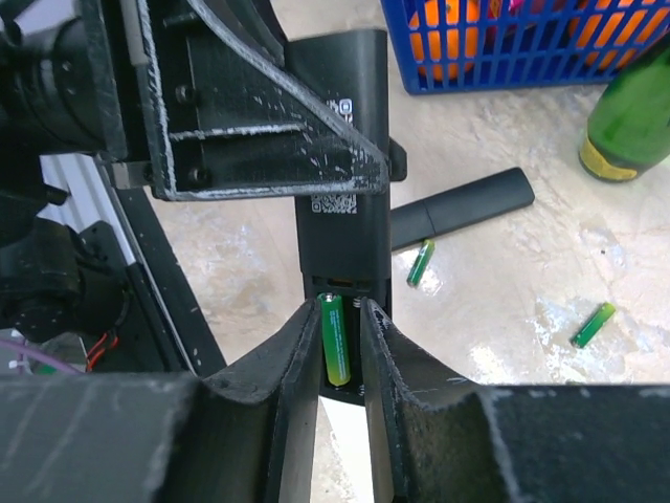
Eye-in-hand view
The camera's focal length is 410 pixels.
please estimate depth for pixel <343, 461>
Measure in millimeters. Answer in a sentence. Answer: From where the picture was taken, pixel <343, 461> is about 343 millimeters away.
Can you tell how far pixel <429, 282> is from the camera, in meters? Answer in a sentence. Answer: The estimated depth of pixel <429, 282> from the camera is 0.374 meters.
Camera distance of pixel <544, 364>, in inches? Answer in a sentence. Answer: The distance between the lens and pixel <544, 364> is 13.2 inches.
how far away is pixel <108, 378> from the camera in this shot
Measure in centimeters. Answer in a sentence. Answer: The distance between the lens and pixel <108, 378> is 3.4 centimeters.
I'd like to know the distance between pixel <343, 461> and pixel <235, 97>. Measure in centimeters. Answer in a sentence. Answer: The straight-line distance between pixel <343, 461> and pixel <235, 97> is 30.2 centimeters.
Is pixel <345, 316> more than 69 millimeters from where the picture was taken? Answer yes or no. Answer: yes
